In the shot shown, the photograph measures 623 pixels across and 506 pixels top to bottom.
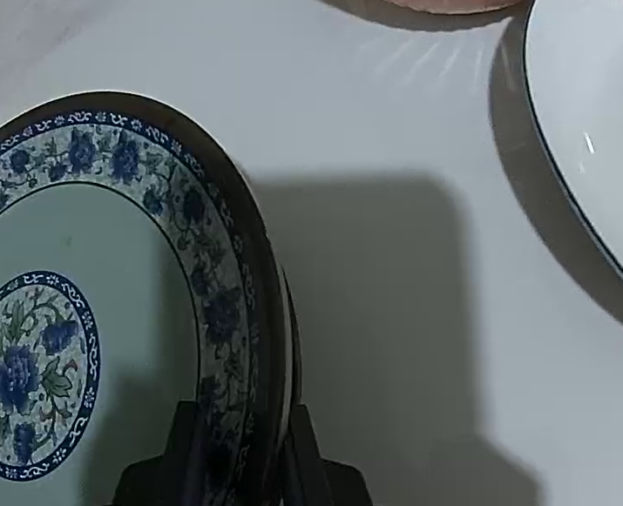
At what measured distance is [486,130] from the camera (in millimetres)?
173

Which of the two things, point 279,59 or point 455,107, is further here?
point 279,59

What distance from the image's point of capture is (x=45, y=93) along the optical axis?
0.901ft

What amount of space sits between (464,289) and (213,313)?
74mm

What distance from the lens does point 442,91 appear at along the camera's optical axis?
0.607 feet

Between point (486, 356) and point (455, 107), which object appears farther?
point (455, 107)

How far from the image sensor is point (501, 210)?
0.529 ft

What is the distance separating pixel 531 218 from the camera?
0.157 m

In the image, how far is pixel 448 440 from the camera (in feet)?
0.460

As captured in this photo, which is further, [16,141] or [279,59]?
[279,59]

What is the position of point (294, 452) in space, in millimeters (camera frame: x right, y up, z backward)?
(-3, -38, -98)

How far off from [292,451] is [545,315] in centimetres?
8.7

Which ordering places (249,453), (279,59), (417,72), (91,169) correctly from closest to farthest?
(249,453) < (91,169) < (417,72) < (279,59)

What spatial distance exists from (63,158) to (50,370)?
7.5 centimetres

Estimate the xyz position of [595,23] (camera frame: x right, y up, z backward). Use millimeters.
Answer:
(103, 81, -158)

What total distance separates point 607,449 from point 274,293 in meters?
0.101

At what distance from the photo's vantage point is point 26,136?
178mm

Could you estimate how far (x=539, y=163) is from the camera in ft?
0.534

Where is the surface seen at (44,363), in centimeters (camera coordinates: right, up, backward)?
(-8.6, -3.6, -15.4)

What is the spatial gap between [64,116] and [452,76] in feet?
0.463

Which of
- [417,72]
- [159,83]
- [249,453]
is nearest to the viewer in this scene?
[249,453]

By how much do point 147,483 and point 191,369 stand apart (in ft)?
0.164

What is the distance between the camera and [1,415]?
0.153 metres
